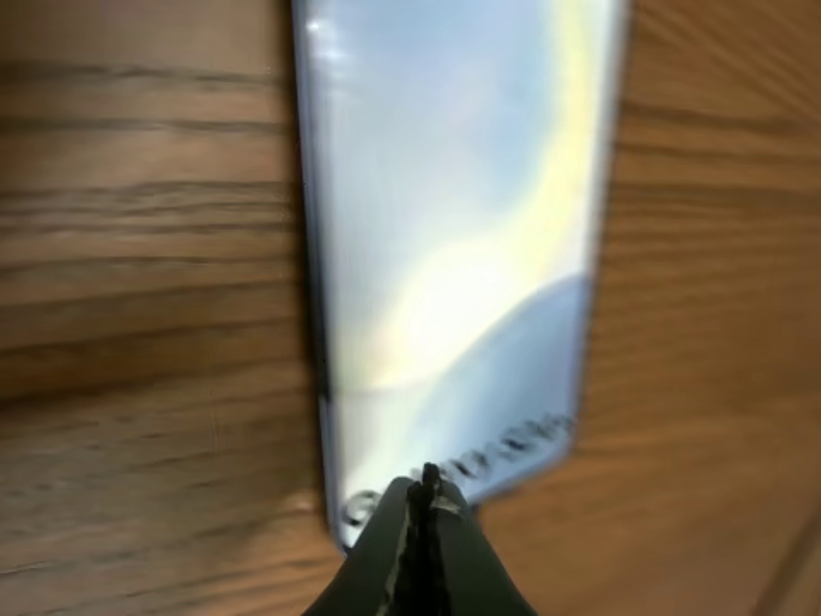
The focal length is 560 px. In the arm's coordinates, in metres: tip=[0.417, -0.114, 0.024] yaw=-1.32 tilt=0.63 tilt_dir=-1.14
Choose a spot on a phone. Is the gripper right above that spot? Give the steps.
Phone: pixel (459, 88)
Spot straight below the gripper: (353, 439)
Error right in the image ≈ 0.024 m
Error up in the image ≈ 0.068 m
Image right, in the arm's axes = (cos(yaw), sin(yaw)) = (cos(-1.32), sin(-1.32)) = (0.248, -0.969)
Image up, in the arm's axes = (-sin(yaw), cos(yaw)) = (0.969, 0.248)
Move = error right · image right + error up · image up = 0.024 · (0.248, -0.969) + 0.068 · (0.969, 0.248) = (0.072, -0.006) m
New position = tip + move = (0.417, -0.114) + (0.072, -0.006) = (0.489, -0.120) m
Length of the move = √(0.072² + (-0.006)²) = 0.072 m
Lined up (within 0.02 m)? 0.072 ≥ 0.02, so no
